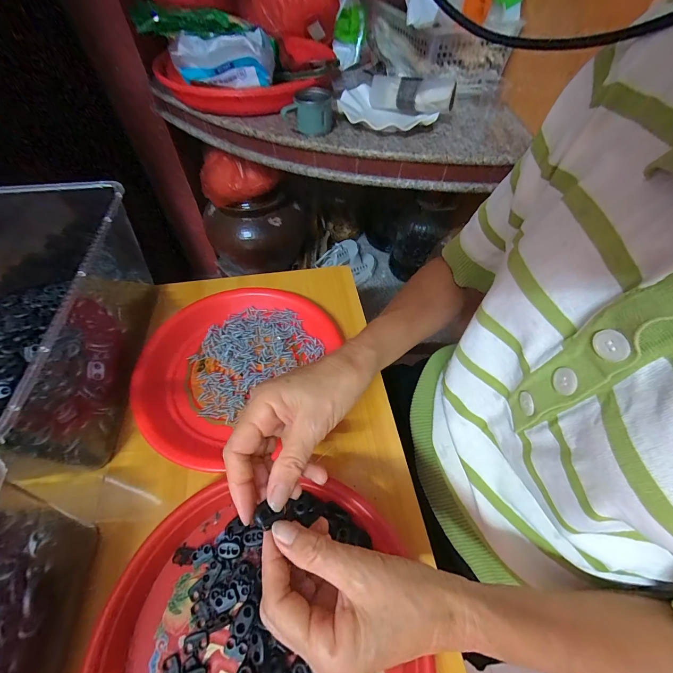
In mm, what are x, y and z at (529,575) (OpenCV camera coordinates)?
(169, 210, 277)

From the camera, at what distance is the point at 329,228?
1.096 meters

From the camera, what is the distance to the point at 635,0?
18.25 inches

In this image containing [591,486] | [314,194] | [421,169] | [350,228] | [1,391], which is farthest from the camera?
[350,228]

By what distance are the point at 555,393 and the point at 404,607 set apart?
160mm

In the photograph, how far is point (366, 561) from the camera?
0.624 ft

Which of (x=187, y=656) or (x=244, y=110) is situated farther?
(x=244, y=110)

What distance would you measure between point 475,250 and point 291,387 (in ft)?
0.773

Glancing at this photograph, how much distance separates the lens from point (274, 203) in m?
0.876

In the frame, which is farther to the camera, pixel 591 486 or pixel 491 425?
pixel 491 425

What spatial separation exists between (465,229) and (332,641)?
348 millimetres

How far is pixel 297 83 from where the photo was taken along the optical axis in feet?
1.856

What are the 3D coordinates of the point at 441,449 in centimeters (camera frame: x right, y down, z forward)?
(11.1, 12.0, 33.4)

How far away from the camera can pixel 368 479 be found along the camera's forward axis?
0.319 metres

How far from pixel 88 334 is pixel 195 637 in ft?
0.970

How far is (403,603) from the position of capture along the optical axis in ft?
0.590

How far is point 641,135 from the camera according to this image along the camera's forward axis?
0.175 metres

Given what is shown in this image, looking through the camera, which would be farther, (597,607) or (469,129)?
(469,129)

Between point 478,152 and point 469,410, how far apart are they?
460 mm

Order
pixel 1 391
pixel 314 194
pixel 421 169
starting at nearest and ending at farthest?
pixel 1 391
pixel 421 169
pixel 314 194

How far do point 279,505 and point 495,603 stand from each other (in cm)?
14.8

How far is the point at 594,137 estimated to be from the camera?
0.658 feet

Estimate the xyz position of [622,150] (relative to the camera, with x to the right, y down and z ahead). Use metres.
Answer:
(0.166, -0.108, 0.184)
